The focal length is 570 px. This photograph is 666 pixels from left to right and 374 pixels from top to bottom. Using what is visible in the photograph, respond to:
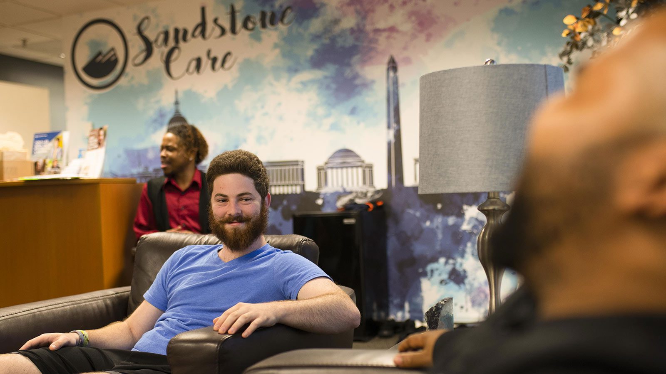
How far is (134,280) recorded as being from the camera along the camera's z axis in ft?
8.40

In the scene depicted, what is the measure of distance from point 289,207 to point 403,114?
129 centimetres

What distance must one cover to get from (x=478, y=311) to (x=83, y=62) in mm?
4450

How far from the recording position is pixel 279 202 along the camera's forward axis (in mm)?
5020

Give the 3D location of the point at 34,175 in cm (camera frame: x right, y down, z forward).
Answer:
(-216, -9, 414)

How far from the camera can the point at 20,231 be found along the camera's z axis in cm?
365

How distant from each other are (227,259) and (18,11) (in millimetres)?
4785

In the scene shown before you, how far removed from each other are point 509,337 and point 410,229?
413 cm

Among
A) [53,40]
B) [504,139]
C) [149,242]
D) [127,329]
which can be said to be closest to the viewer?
[504,139]

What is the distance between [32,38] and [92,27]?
51.6 inches

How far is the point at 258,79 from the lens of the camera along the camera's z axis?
505cm

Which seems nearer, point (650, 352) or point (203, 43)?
point (650, 352)

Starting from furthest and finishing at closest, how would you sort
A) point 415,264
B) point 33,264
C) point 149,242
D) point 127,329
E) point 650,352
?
1. point 415,264
2. point 33,264
3. point 149,242
4. point 127,329
5. point 650,352

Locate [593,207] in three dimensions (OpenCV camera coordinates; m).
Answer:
(0.20, 0.02, 0.44)

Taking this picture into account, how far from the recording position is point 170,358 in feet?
4.89

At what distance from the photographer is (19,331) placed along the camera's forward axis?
2.05m

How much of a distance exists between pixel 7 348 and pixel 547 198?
211 cm

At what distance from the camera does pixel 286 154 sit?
4957mm

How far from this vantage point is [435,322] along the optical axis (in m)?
1.65

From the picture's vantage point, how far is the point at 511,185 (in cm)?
161

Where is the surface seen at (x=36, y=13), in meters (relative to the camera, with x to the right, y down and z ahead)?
(-2.93, -1.72, 5.66)

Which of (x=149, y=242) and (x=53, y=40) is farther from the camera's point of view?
(x=53, y=40)

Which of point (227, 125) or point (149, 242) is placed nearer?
point (149, 242)
